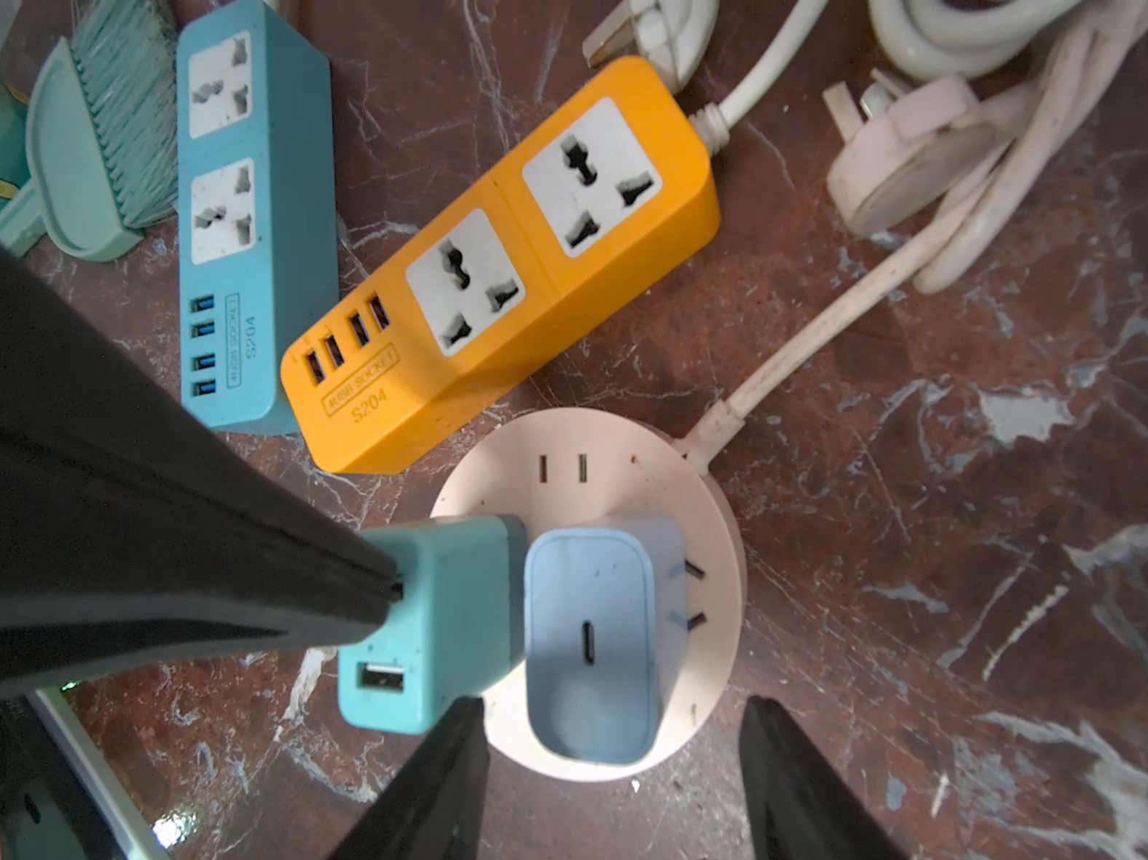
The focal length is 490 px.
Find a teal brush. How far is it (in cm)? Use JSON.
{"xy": [104, 136], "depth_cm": 24.8}
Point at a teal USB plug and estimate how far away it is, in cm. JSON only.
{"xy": [444, 625], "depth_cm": 10.7}
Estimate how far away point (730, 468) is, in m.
0.160
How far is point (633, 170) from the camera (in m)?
0.142
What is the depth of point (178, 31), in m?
0.249
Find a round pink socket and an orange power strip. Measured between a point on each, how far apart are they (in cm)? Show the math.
Round pink socket: at (611, 467), depth ≈ 14.1 cm
Orange power strip: at (504, 263), depth ≈ 15.3 cm
Gap across the image ≈ 6.8 cm
Depth gap = 15.3 - 14.1 = 1.2 cm
Distance = sqrt(gap across the image^2 + depth gap^2) = sqrt(6.8^2 + 1.2^2) = 6.9 cm
